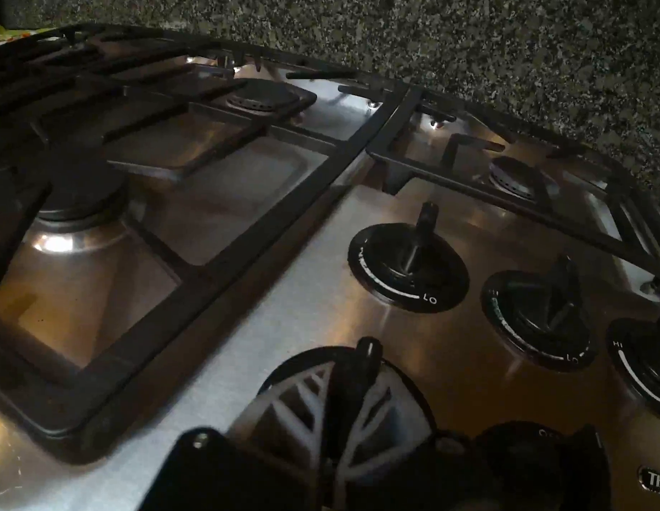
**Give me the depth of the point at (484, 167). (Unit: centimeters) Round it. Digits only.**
34

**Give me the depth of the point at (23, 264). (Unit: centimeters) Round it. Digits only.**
18

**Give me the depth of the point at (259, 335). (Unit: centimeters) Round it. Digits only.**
14

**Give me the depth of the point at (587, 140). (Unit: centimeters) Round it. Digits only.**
44

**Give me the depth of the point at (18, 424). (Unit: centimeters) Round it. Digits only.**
10

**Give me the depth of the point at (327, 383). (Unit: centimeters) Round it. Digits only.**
10

